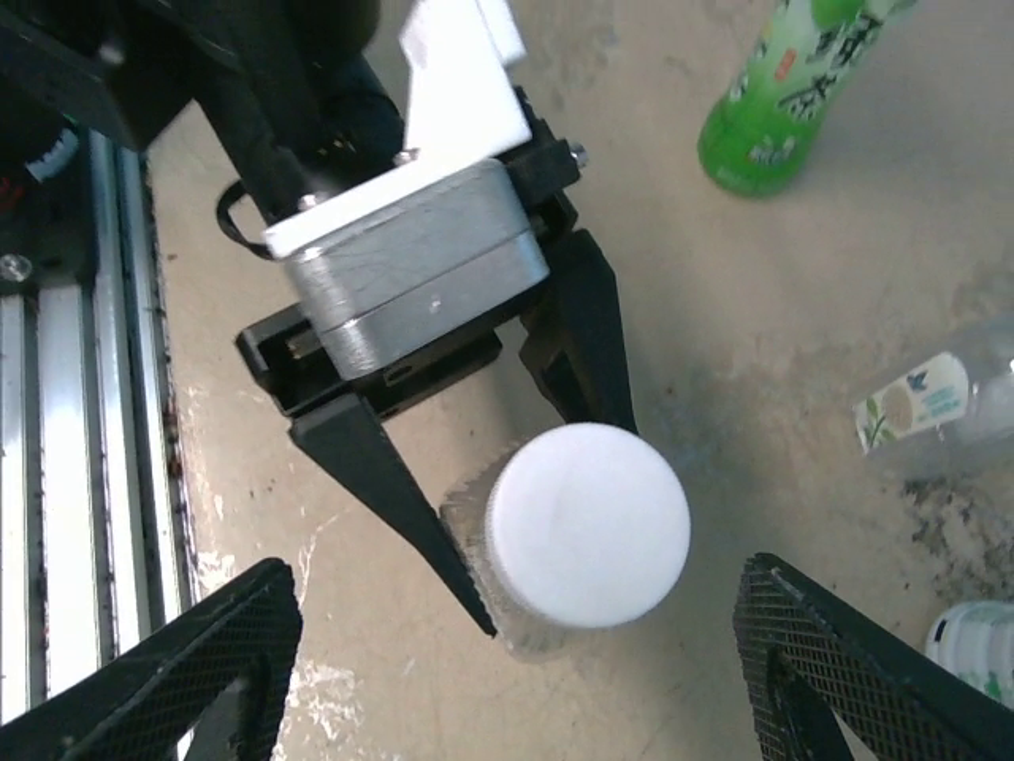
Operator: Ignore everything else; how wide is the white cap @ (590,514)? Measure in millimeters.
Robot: 39 mm
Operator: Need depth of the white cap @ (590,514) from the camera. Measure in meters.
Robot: 0.117 m
